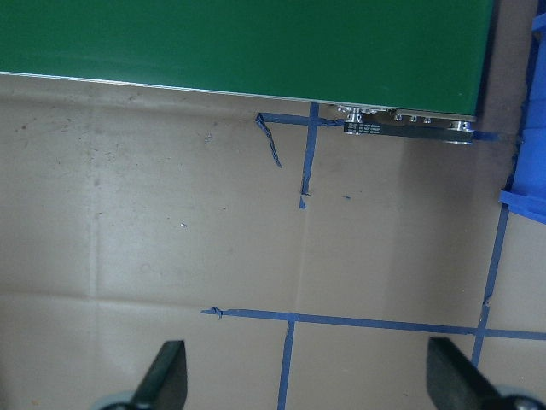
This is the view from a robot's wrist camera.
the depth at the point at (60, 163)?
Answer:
18.1 in
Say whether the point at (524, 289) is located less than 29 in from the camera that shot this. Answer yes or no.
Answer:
yes
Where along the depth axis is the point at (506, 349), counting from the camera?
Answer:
19.8 in
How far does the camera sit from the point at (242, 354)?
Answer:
19.8 in
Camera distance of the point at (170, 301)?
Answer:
19.3 in
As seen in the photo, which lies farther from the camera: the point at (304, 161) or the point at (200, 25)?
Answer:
the point at (304, 161)
